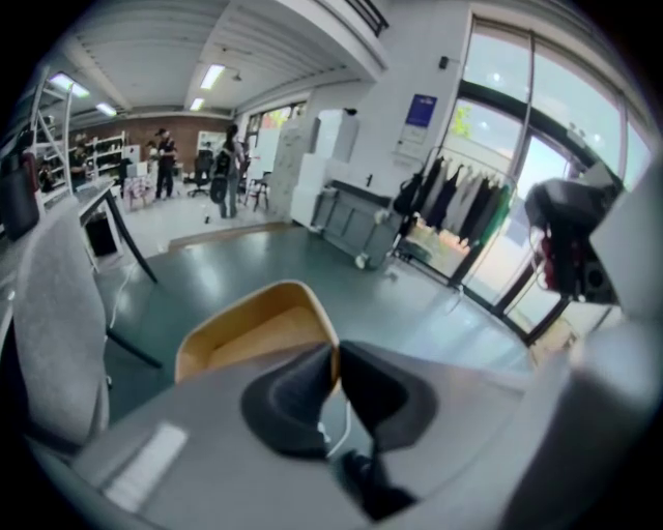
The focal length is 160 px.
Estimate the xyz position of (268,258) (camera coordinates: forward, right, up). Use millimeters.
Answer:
(1341, -570, 63)

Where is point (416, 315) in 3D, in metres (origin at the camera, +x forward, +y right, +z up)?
(1.236, 0.744, -0.440)

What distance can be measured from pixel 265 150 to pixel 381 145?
11.962ft

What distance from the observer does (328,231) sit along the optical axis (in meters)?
1.985

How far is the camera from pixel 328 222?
1.966m

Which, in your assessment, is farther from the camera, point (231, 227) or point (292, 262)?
point (231, 227)

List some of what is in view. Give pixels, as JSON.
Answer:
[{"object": "container", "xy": [255, 331]}]

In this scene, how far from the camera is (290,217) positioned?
2473 mm

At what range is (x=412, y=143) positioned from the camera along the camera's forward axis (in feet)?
4.757

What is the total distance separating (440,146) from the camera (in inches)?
51.36

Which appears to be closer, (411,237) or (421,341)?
(421,341)

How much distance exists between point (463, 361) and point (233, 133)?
3873 mm

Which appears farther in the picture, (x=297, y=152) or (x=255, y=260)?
(x=297, y=152)

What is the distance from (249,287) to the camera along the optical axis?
3.280 feet

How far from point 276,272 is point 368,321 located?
2.618 ft

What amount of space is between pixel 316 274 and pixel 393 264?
112.4cm

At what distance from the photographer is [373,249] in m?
1.658

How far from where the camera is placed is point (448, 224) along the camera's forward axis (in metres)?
1.273
